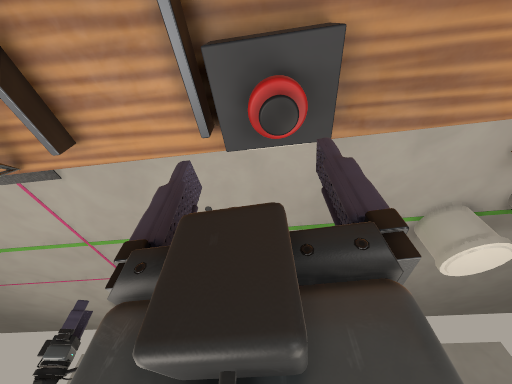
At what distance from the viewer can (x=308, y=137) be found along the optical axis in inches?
9.39

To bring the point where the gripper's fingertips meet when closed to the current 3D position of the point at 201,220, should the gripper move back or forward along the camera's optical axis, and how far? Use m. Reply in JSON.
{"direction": "back", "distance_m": 0.101}

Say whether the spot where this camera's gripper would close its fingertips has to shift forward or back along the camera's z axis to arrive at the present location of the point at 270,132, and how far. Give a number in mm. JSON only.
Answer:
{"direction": "forward", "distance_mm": 27}

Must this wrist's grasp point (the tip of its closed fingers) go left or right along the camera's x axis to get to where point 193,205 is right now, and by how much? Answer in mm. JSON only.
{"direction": "left", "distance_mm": 45}

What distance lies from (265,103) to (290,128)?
0.104 feet

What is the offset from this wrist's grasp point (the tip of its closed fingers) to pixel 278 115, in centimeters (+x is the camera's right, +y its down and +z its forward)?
(2.1, -4.5, 1.7)

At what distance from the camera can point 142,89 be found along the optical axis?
9.83 inches

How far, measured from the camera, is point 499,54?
0.741 feet

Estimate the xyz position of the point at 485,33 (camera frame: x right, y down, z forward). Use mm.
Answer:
(246, -170, 214)

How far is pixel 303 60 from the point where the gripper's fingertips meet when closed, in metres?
0.116

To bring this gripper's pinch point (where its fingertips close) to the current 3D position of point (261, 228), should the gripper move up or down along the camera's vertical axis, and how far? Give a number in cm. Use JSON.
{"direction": "down", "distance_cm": 3.0}

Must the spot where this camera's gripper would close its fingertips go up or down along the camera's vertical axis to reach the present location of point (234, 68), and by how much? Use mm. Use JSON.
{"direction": "up", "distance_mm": 98}

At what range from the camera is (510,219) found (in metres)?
1.624

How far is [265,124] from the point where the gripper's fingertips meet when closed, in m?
0.046

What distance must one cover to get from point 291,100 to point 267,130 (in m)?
0.032

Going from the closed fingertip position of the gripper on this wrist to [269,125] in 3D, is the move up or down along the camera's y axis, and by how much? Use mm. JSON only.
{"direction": "up", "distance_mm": 39}

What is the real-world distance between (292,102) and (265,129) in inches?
1.26

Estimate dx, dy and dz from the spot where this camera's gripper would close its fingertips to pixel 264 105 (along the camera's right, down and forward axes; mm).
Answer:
(8, -52, 12)

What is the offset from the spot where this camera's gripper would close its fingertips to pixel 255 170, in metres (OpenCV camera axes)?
(-0.002, -0.119, 1.146)

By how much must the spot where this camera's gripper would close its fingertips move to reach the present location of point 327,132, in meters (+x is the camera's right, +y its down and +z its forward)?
(0.085, -0.049, 0.078)
